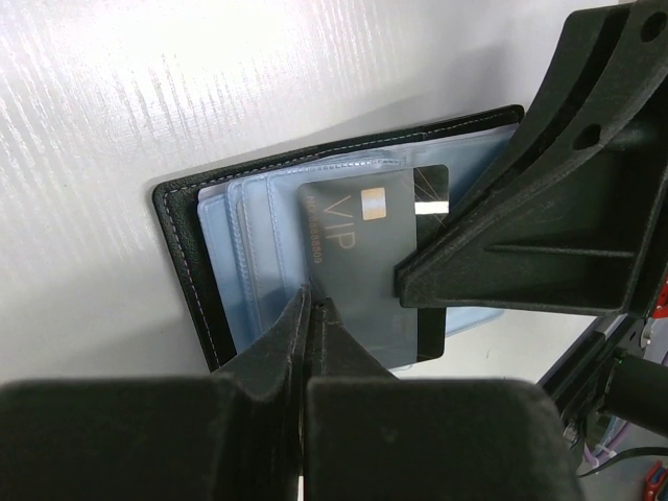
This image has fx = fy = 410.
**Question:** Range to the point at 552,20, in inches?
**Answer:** 9.4 in

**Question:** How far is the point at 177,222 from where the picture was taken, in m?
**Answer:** 0.128 m

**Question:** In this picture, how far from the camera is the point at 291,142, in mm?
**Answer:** 150 mm

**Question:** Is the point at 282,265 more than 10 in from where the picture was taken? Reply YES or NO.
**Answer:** NO

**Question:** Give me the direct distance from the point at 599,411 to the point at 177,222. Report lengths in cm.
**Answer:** 43.8 cm

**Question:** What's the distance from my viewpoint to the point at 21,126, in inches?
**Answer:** 4.0 in

